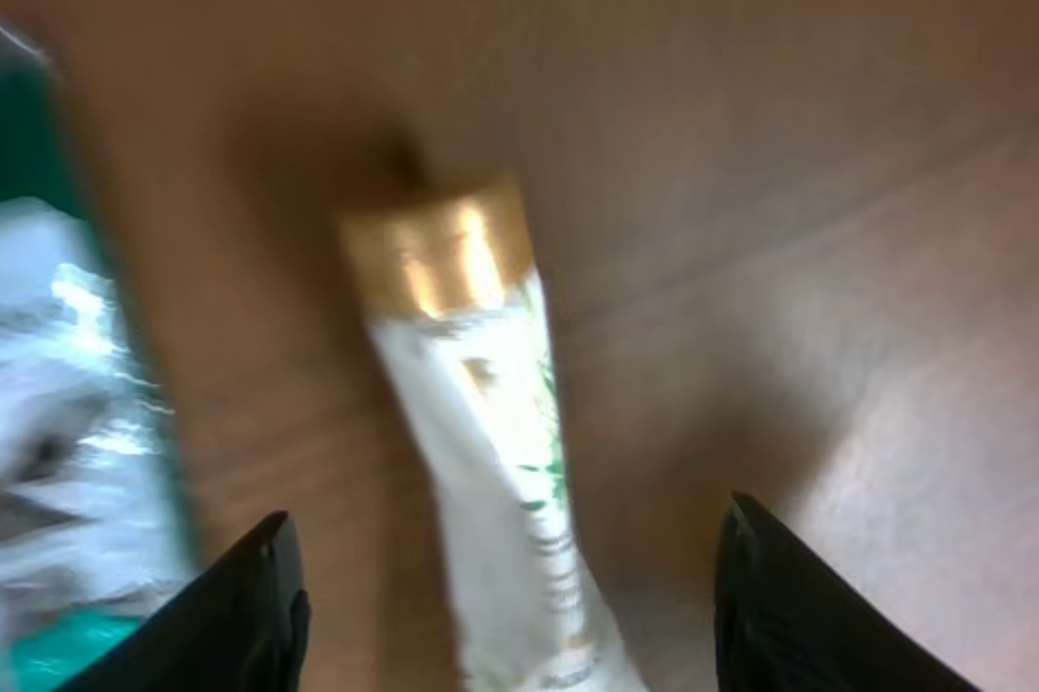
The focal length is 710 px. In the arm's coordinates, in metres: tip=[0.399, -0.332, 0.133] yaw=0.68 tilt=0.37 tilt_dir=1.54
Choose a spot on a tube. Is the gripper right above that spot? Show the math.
Tube: pixel (437, 247)
Going straight down, the gripper lands at: (397, 361)
Error right in the picture ≈ 0.010 m
Error up in the picture ≈ 0.031 m
Picture right, in the arm's axes = (cos(yaw), sin(yaw)) = (cos(0.68), sin(0.68)) = (0.778, 0.629)
Picture up, in the arm's axes = (-sin(yaw), cos(yaw)) = (-0.629, 0.778)
Move = error right × picture right + error up × picture up = 0.010 × (0.778, 0.629) + 0.031 × (-0.629, 0.778) = (-0.012, 0.030) m
Target = tip + move = (0.399, -0.332) + (-0.012, 0.030) = (0.387, -0.302) m
Distance to move = √((-0.012)² + 0.030²) = 0.032 m
Lined up (within 0.02 m)? 0.032 ≥ 0.02, so no
